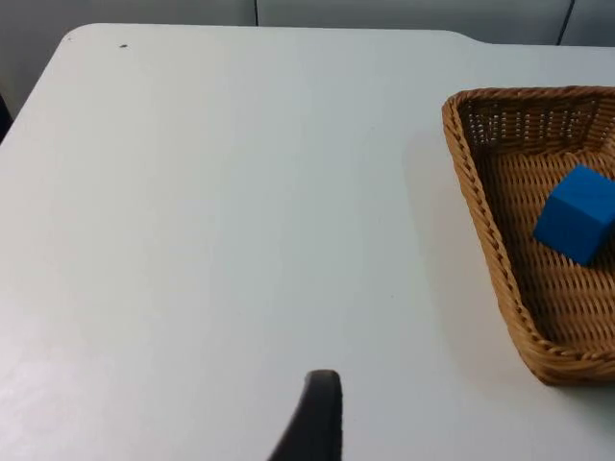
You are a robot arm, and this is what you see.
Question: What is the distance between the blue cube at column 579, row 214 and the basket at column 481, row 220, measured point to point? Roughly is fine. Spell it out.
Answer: Eight centimetres.

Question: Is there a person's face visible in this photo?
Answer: No, there is no face in the photo.

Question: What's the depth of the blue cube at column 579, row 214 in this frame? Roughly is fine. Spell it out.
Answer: Forty-six centimetres.

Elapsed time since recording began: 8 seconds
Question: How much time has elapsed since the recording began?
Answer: 8 seconds have elapsed since the recording began.

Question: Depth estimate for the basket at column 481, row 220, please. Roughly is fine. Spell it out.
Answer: Forty-six centimetres.

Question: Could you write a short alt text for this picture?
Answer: A white tabletop with a brown woven basket holding a blue block at the right edge.

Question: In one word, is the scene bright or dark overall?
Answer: Bright

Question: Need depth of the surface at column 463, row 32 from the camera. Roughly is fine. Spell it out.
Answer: Eighty centimetres.

